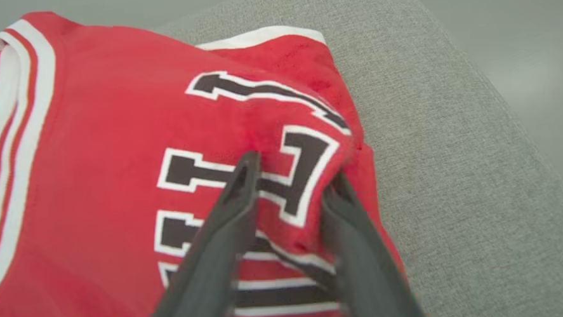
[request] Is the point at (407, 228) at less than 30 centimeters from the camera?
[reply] Yes
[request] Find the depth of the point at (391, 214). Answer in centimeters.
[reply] 14.6
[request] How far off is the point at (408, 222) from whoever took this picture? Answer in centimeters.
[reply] 14.4
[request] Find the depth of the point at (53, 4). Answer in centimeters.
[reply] 39.9
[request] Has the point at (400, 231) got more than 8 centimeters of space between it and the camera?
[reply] Yes
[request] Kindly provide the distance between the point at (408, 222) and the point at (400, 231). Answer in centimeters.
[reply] 0.6
